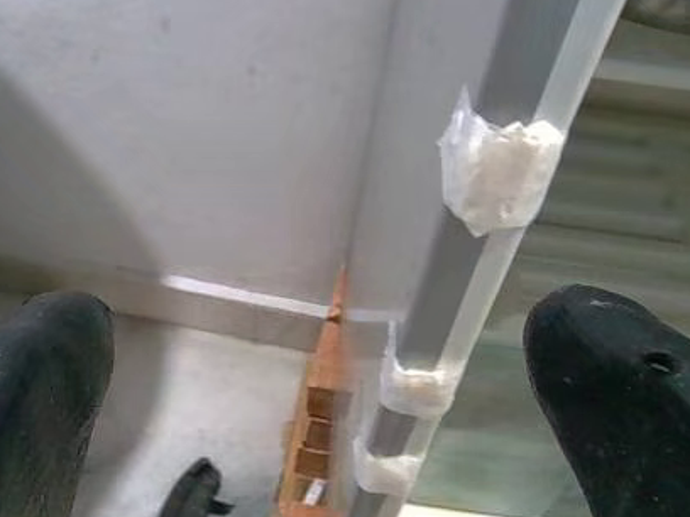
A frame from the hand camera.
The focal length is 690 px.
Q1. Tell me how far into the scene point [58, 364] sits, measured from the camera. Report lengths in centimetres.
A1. approximately 7.6 centimetres

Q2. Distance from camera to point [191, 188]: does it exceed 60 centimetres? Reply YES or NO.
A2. YES

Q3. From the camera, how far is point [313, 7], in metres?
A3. approximately 0.669 metres

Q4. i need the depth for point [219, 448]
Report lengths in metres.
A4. approximately 0.855 metres

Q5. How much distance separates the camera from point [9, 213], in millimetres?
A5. approximately 881 millimetres

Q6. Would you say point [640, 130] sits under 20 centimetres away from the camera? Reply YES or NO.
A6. NO

